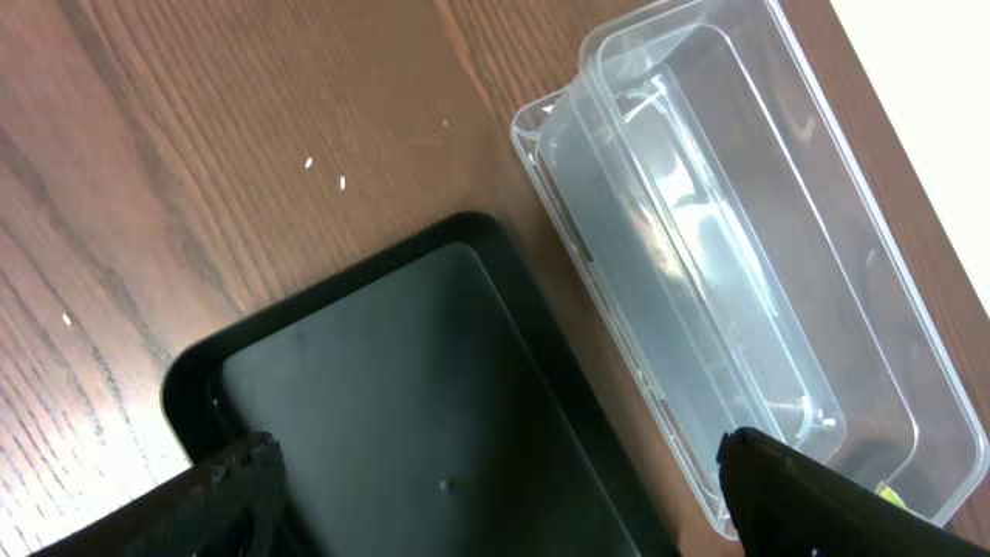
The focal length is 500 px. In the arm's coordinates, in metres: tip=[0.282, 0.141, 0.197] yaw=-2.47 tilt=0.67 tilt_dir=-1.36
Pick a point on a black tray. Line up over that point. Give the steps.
Black tray: at (401, 404)
Spot straight below the gripper: (378, 383)
Offset right in the image ≈ 0.013 m
Offset up in the image ≈ -0.012 m
Image right, in the arm's axes = (cos(yaw), sin(yaw)) = (cos(-2.47), sin(-2.47)) = (-0.783, -0.622)
Image up, in the arm's axes = (-sin(yaw), cos(yaw)) = (0.622, -0.783)
Move = offset right × image right + offset up × image up = 0.013 × (-0.783, -0.622) + (-0.012) × (0.622, -0.783) = (-0.018, 0.001) m
New position = tip + move = (0.282, 0.141) + (-0.018, 0.001) = (0.264, 0.142) m
Length of the move = √((-0.018)² + 0.001²) = 0.018 m
Lined up already (within 0.02 m)? 0.018 < 0.02, so yes
